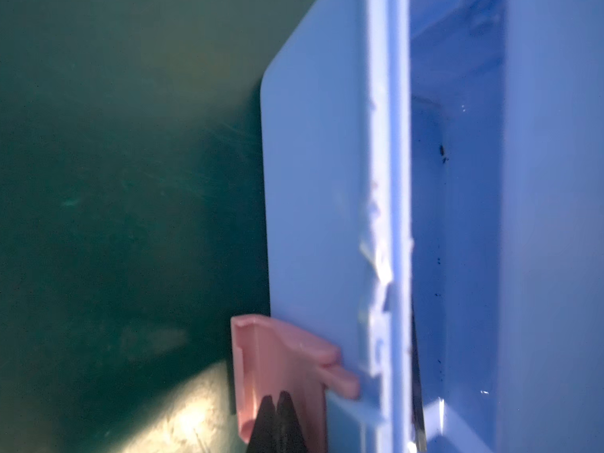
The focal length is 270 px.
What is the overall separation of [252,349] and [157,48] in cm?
11.1

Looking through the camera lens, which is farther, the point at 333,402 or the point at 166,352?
the point at 166,352

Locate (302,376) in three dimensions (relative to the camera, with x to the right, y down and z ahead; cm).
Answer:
(0.0, 4.2, 7.7)

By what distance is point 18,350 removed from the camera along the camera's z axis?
7.0 centimetres

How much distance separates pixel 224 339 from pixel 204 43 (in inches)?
4.35

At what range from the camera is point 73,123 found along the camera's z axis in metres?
0.080

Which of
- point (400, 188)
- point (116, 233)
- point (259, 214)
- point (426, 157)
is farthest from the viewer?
point (426, 157)

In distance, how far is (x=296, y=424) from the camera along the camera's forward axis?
72mm

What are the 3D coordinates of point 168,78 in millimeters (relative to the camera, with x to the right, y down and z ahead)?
(-50, -50, 97)

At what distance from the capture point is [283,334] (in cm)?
8.8

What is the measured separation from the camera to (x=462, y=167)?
6.44 inches

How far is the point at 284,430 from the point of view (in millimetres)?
69

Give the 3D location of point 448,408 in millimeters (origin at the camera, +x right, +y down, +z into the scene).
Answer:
(94, 110, 174)

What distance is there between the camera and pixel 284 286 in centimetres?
10.0

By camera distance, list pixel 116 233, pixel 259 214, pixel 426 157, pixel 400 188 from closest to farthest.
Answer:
pixel 400 188
pixel 116 233
pixel 259 214
pixel 426 157

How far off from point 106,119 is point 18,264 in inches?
1.97

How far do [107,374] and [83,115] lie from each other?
8.2cm

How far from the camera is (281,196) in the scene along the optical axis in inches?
3.98

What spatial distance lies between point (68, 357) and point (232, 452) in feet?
0.249

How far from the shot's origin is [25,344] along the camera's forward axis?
71 mm

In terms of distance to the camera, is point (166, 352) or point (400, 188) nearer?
point (400, 188)

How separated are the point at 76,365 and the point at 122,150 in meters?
0.069
